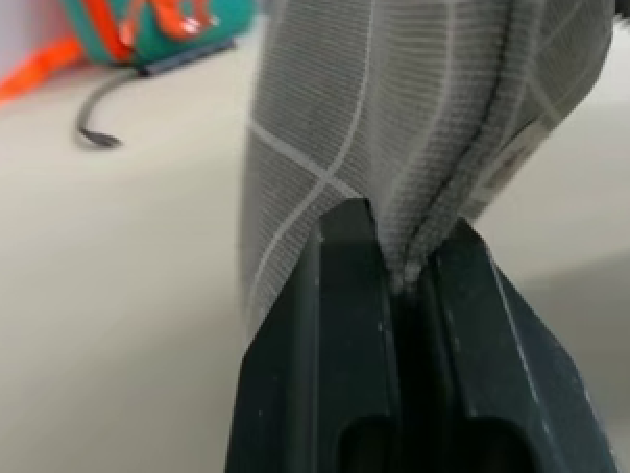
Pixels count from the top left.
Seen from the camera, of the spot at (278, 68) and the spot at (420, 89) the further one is the spot at (278, 68).
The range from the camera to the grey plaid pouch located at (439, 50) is 6.9cm.
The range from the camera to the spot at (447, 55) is 6.8cm.
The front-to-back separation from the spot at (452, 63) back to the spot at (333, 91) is 5.8cm.
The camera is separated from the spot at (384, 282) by 6.9cm.
